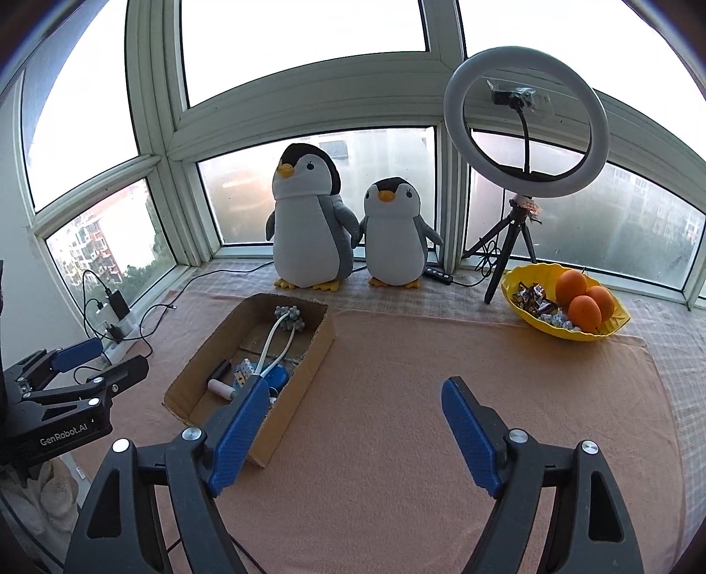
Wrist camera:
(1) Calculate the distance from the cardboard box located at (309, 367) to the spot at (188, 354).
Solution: 27 centimeters
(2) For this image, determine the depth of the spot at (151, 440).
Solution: 31 centimeters
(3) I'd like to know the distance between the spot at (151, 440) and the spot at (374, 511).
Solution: 35 centimeters
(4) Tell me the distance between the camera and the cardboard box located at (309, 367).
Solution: 37 centimeters
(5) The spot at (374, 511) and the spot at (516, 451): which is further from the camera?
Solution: The spot at (374, 511)
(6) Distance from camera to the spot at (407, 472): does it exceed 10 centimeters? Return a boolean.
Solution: True
